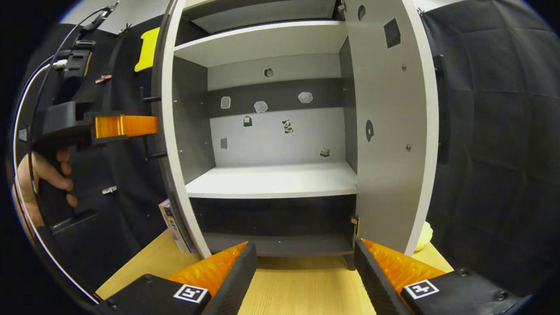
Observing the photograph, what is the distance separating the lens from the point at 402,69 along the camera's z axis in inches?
6.37

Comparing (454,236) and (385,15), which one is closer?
(385,15)

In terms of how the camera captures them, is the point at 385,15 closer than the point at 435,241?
Yes

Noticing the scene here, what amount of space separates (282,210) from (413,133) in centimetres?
62.7

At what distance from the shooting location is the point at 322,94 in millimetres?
637

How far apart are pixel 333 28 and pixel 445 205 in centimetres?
103.3

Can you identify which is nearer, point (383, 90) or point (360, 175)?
point (383, 90)

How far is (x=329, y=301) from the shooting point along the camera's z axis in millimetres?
377

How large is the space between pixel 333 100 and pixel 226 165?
0.484m

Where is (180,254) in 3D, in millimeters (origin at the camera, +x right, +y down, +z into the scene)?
(-375, 398, 581)

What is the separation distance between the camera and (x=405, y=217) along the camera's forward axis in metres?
0.179

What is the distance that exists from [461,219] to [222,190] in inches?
42.66

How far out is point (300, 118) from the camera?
66.9 centimetres

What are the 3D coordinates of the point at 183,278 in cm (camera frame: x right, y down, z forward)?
(-5.9, 8.0, 8.6)

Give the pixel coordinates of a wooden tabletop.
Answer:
[301, 312]

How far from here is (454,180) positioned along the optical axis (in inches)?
27.05

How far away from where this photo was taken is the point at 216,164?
0.755 meters

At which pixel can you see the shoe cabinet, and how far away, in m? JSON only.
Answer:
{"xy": [269, 183], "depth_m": 0.519}

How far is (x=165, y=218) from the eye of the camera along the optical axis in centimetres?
55.4
